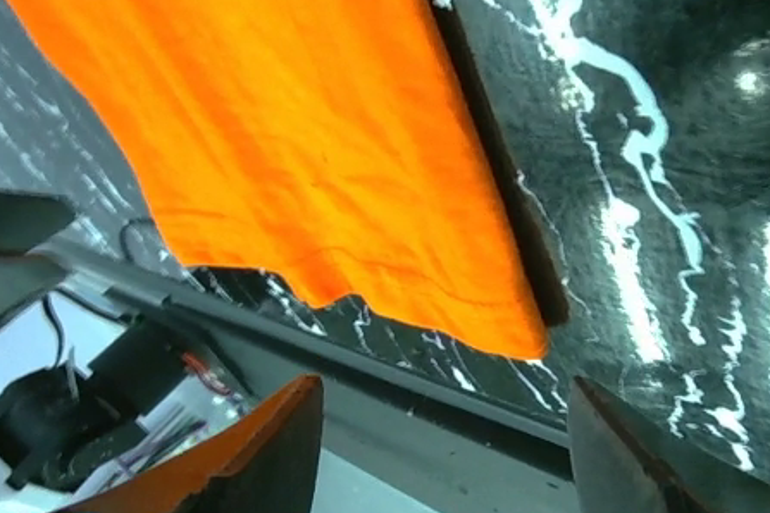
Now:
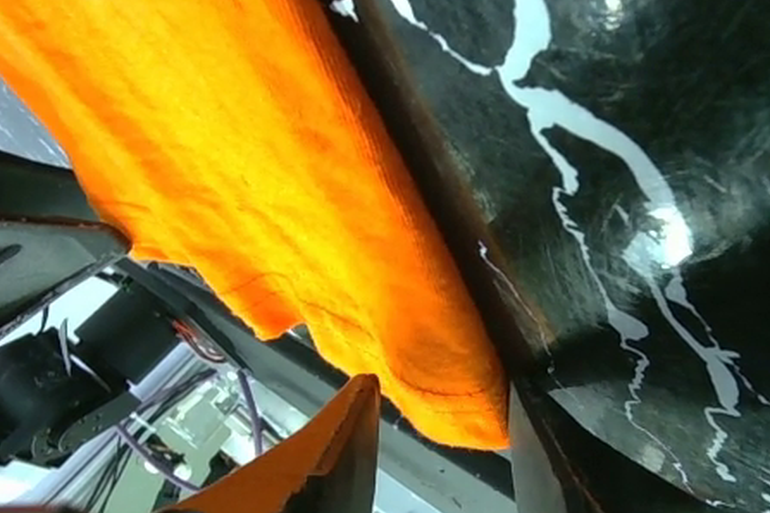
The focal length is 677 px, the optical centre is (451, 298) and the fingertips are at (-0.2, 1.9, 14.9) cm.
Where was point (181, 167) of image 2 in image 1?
[267, 154]
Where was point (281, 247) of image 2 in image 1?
[347, 214]
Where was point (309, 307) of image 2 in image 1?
[367, 265]
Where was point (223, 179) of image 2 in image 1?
[303, 160]
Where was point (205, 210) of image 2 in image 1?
[281, 191]
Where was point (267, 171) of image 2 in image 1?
[350, 143]
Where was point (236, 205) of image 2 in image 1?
[311, 182]
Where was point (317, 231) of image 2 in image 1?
[385, 191]
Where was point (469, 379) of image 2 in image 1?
[509, 290]
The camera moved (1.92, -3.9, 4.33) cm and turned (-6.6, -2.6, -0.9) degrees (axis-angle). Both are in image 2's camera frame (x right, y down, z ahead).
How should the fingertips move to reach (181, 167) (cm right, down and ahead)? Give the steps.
In image 1: (267, 154)
Lens distortion: small
Without the rotation = (267, 154) rotated by (6.6, 2.6, 0.9) degrees = (297, 69)
Shift in x = 297 - 181 = 116 px
Pixels from centre = 297 - 451 = -154 px
Depth = (focal length · move right - pixels from centre · move ahead) / shift = (677 · 1.92 - (-154) · 4.33) / 116 = (1299.84 - (-666.82)) / 116 = 1966.66 / 116 = 17.0 cm
Right of the camera = (x - centre x) · depth / focal length = (181 - 451) · 17.0 / 677 = -6.8 cm
Down from the camera = (y - centre y) · depth / focal length = (167 - 298) · 17.0 / 677 = -3.3 cm
Offset = (right, down, depth) - fingertips = (-6.8, -3.3, 17.0) - (-0.2, 1.9, 14.9) = (-6.6, -5.2, 2.1) cm
Between the fingers? no
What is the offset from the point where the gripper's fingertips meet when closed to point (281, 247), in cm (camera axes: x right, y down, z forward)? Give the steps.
In image 1: (347, 214)
Lens distortion: small
Without the rotation = (347, 214) rotated by (6.6, 2.6, 0.9) degrees = (378, 133)
Shift in y = 133 - 247 = -114 px
Pixels from centre = 133 - 298 = -165 px
Depth = (focal length · move down - pixels from centre · move ahead) / shift = (677 · (-3.9) - (-165) · 4.33) / (-114) = (-2640.3 - (-714.45)) / (-114) = -1925.85 / (-114) = 16.9 cm
Right of the camera = (x - centre x) · depth / focal length = (281 - 451) · 16.9 / 677 = -4.2 cm
Down from the camera = (y - centre y) · depth / focal length = (247 - 298) · 16.9 / 677 = -1.3 cm
Offset = (right, down, depth) - fingertips = (-4.2, -1.3, 16.9) - (-0.2, 1.9, 14.9) = (-4.0, -3.2, 2.0) cm
Between the fingers? no
